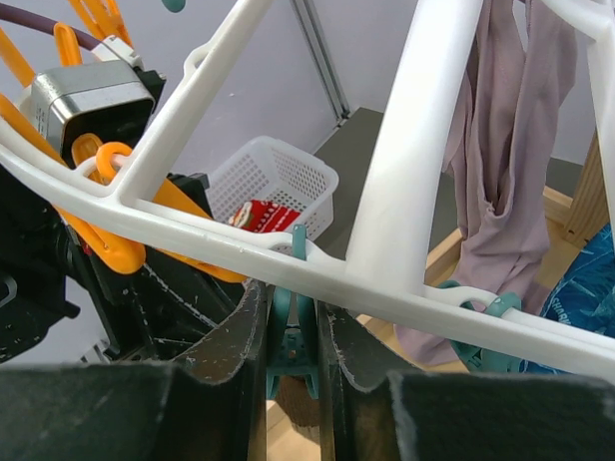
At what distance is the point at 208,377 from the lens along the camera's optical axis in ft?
0.214

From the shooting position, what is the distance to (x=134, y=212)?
0.105 meters

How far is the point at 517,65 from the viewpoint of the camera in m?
0.324

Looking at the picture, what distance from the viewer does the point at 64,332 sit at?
71.5 centimetres

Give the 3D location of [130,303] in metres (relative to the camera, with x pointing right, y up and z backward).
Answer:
(-0.089, -0.037, -0.195)

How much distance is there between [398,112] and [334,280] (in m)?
0.067

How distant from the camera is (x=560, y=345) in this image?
0.326 feet

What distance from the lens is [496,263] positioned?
496 millimetres

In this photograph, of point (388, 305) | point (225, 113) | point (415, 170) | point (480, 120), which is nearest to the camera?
point (388, 305)

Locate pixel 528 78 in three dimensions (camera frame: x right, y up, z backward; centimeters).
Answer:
(18.3, 12.6, -32.2)

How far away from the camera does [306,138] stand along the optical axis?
93.0 cm

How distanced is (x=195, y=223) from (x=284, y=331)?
41mm

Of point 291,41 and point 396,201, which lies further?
point 291,41

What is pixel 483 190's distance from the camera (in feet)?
1.364

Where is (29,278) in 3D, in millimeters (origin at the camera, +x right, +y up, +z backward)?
(-177, -31, -246)

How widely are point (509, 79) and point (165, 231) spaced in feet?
1.108

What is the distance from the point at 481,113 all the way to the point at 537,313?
284 mm

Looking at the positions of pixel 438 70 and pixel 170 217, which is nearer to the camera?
pixel 170 217

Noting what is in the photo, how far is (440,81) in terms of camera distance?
0.131 meters

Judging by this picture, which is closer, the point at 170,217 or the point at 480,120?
the point at 170,217

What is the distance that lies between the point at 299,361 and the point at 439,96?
97mm

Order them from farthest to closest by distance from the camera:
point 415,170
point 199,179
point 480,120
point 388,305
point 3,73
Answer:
1. point 3,73
2. point 480,120
3. point 199,179
4. point 415,170
5. point 388,305

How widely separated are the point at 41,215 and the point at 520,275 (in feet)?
1.679
